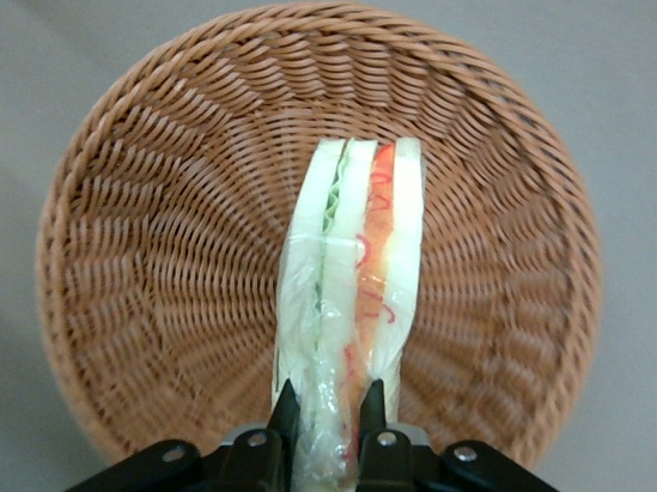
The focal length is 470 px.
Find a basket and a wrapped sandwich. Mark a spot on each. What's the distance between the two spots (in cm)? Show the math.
Basket: at (141, 261), depth ≈ 28.0 cm
Wrapped sandwich: at (350, 261), depth ≈ 16.0 cm
Gap in the image plane ≈ 13.2 cm
Depth gap = 28.0 − 16.0 = 12.0 cm
Total distance = √(gap in the image plane² + depth gap²) = √(13.2² + 12.0²) = 17.8 cm
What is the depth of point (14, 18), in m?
0.274
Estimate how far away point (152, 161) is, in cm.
25.7
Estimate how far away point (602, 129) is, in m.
0.277
